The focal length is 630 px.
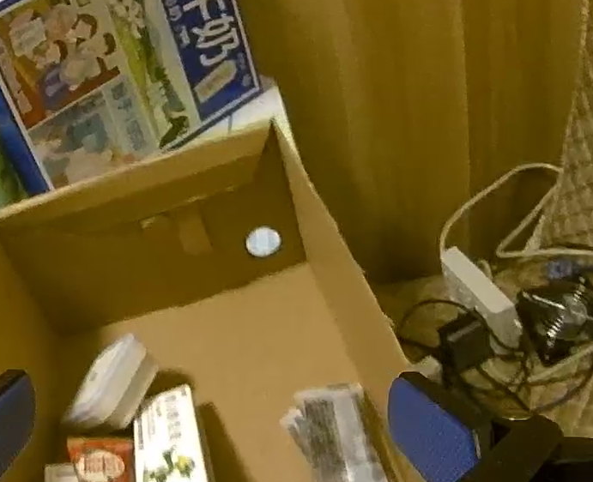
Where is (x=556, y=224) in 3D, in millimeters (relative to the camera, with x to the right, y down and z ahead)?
(370, -22, 863)

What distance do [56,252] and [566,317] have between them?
2.068ft

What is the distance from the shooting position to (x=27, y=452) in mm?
346

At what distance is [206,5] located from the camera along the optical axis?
0.63 m

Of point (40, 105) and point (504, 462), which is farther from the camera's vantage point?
point (40, 105)

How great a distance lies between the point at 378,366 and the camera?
1.054 feet

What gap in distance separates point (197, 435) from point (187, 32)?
1.399 feet

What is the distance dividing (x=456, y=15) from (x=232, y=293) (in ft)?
1.63

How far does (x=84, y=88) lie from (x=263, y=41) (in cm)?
25.4

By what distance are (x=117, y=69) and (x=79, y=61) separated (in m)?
0.04

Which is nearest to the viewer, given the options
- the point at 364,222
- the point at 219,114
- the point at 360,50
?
the point at 219,114

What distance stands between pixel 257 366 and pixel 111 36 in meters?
0.34

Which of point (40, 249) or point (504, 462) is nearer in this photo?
point (504, 462)

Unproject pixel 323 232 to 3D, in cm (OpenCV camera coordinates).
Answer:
(1.6, -0.5, 37.7)

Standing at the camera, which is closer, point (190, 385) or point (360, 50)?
point (190, 385)

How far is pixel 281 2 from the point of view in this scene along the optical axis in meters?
0.71

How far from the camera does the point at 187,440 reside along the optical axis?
345mm

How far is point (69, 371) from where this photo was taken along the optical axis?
0.45 metres

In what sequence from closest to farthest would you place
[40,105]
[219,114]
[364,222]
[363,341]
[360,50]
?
[363,341] < [40,105] < [219,114] < [360,50] < [364,222]

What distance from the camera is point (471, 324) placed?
29.89 inches

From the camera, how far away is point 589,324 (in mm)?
760

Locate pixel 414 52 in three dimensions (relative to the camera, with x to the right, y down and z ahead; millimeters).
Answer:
(154, -237, 789)

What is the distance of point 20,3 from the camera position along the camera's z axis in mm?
488
